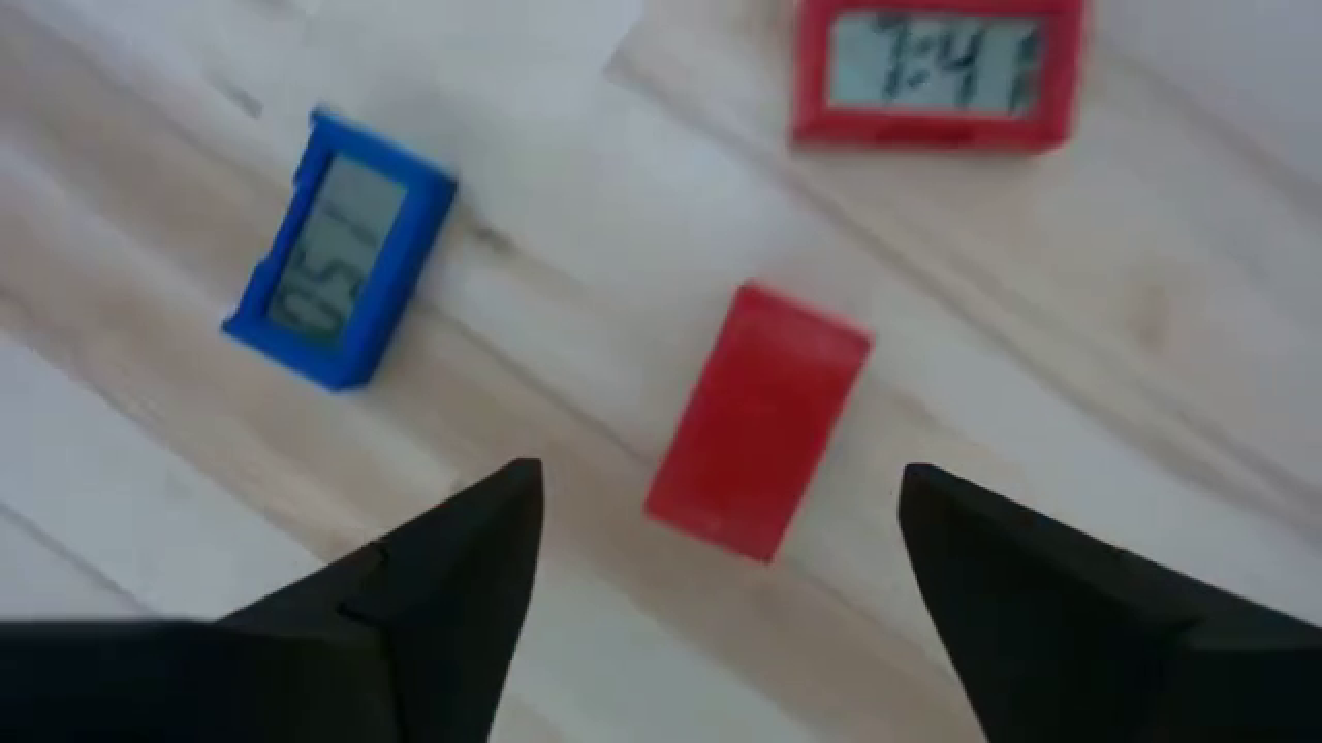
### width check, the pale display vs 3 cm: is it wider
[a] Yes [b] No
b

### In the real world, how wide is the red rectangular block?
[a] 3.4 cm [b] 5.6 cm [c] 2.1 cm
a

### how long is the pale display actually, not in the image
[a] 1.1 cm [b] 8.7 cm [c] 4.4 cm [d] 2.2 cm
c

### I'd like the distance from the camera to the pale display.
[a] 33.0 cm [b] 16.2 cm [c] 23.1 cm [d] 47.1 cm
b

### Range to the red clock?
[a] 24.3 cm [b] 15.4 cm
b

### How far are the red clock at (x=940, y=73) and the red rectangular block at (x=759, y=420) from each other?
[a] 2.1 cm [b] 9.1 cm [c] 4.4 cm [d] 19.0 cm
b

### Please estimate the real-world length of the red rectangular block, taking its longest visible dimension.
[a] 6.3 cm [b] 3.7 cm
a

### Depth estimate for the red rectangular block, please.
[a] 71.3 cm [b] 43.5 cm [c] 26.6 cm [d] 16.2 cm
d

